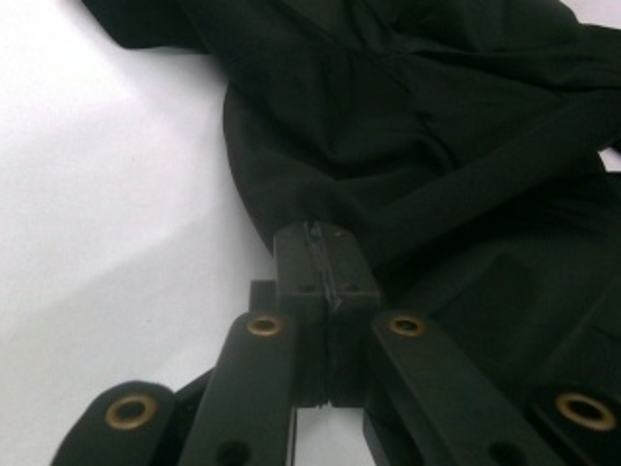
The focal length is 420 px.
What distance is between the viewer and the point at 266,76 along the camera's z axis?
17.8cm

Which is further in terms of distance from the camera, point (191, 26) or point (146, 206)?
point (191, 26)

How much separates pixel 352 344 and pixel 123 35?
0.569 ft

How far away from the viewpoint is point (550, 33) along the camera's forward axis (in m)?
0.240

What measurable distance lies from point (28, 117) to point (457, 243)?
0.165 m

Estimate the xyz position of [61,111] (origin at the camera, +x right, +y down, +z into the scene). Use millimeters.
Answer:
(-95, -46, 152)

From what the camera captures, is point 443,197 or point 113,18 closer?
point 443,197

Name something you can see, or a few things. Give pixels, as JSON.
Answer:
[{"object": "black garment", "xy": [439, 166]}]

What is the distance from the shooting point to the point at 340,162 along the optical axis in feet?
0.554

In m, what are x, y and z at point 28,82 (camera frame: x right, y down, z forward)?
(-0.110, -0.059, 0.153)

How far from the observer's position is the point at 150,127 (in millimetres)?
162

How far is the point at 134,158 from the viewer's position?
0.501ft

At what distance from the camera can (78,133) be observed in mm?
150

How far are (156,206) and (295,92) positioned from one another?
0.077m

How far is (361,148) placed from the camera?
0.176 metres

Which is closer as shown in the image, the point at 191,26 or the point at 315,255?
the point at 315,255

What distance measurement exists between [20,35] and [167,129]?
0.075m

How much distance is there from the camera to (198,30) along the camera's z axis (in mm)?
184
